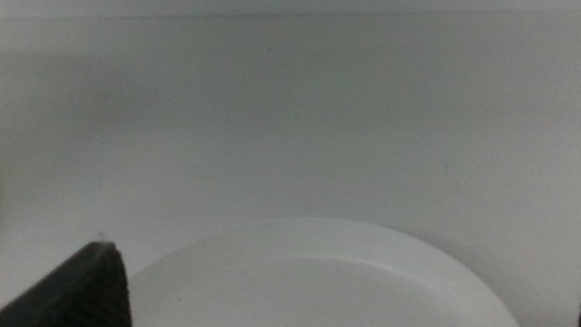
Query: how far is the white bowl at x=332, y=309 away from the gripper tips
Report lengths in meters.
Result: 0.219
